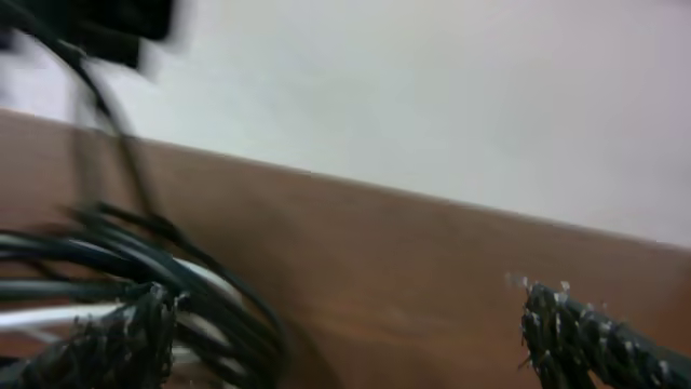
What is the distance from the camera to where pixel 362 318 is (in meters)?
0.35

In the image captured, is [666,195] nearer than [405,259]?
No

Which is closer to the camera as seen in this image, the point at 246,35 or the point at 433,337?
the point at 433,337

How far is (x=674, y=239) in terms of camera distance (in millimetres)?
563

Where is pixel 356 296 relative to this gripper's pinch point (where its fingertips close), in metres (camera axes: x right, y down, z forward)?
(0.016, 0.076, 0.279)

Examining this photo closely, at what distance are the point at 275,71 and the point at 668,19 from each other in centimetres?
55.5

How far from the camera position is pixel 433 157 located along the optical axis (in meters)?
0.58

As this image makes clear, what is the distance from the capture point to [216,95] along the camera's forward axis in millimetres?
611

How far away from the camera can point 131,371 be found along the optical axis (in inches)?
3.13

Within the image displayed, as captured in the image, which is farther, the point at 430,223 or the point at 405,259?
the point at 430,223

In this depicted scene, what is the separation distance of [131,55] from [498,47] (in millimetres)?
492

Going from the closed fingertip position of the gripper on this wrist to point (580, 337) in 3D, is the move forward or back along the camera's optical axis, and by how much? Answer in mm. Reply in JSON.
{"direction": "back", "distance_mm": 24}

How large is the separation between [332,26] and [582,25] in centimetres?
35.2

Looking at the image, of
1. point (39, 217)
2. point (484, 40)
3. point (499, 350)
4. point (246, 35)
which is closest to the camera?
point (499, 350)

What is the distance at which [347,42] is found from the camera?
0.54 metres

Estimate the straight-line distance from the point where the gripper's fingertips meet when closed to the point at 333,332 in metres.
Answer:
0.25

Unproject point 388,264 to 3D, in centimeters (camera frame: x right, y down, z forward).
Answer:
(5.7, 8.8, 43.4)

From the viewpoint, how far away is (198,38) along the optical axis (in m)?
0.58

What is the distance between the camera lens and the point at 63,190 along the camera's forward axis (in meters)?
0.46

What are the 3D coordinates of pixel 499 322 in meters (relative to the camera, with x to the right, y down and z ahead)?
(0.168, 0.138, 0.372)

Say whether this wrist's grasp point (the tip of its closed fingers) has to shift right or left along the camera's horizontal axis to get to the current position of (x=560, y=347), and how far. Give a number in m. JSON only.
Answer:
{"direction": "right", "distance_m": 0.049}

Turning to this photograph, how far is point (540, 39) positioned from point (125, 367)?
58.8cm

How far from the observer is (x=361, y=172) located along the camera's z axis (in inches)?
24.23

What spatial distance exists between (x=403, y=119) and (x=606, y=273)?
368 millimetres

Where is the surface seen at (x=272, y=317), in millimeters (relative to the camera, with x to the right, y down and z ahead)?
(-66, 117, 331)

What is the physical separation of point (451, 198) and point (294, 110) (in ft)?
1.01

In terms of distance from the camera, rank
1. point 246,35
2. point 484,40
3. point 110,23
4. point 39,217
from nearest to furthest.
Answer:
1. point 110,23
2. point 39,217
3. point 484,40
4. point 246,35
